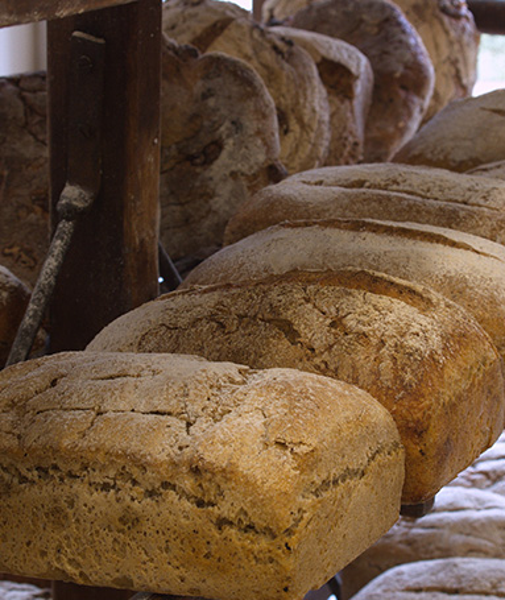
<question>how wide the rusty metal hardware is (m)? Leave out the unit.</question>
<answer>0.03</answer>
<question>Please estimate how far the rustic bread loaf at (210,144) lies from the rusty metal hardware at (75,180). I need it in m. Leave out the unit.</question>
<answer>0.46</answer>
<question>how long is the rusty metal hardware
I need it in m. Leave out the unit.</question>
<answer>0.32</answer>
